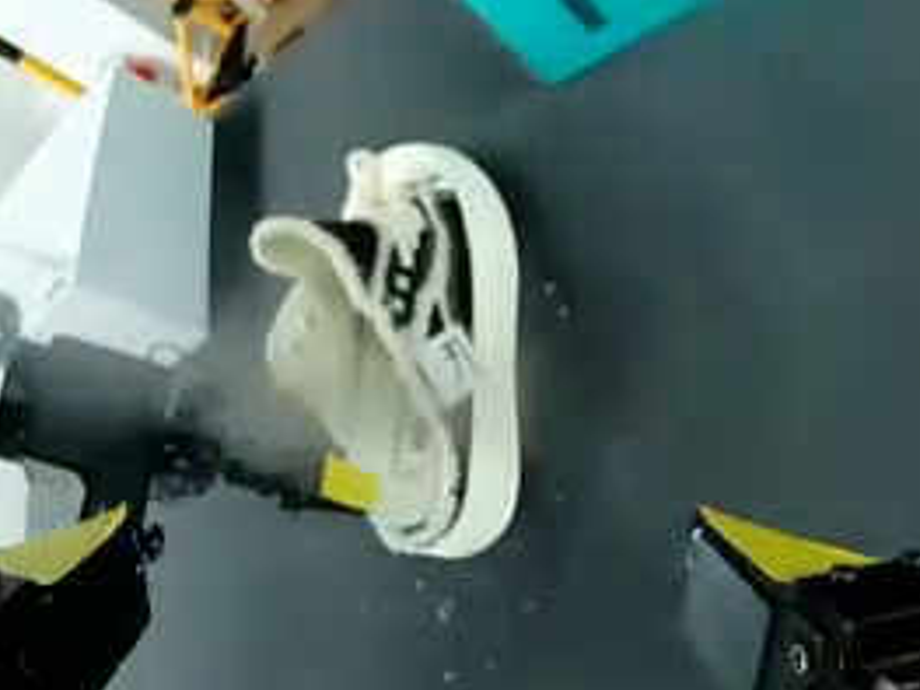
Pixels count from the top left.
If this photo were printed and then turned round through a half circle, which side would the white shoebox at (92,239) be on, right or left?
Answer:
Right
If this scene were split into depth-ordered layers for compositing, would the layer for the white shoebox sit above the layer for the shoe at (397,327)?
Answer:
No
Which way does the shoe slide in the picture if it's pulled away from the white shoebox, left or right?
Answer:
Right
Suppose a depth-based mist overlay is applied to the picture. Which of the white shoebox or the shoe would be hidden more by the mist?
Answer:
The white shoebox
